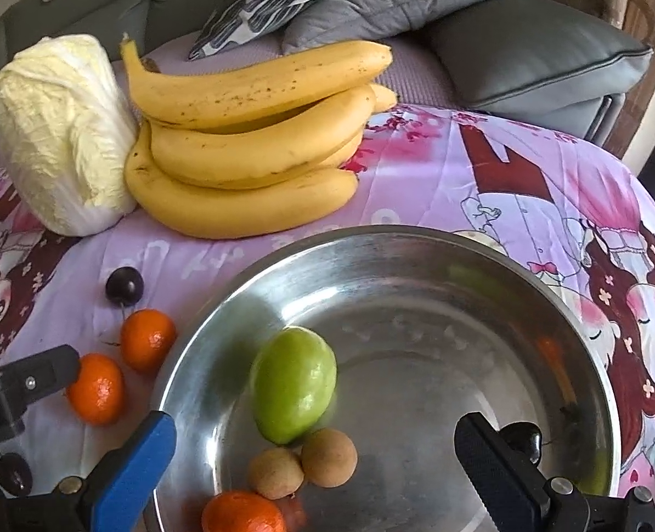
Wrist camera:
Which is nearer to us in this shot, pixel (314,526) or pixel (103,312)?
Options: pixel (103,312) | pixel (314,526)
pixel (314,526)
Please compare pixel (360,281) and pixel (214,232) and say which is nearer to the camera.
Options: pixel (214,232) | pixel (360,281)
pixel (360,281)
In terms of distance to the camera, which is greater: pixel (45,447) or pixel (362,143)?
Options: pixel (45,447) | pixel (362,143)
pixel (362,143)
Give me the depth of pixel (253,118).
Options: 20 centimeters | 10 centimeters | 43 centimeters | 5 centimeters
20 centimeters
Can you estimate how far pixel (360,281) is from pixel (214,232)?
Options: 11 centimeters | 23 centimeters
11 centimeters
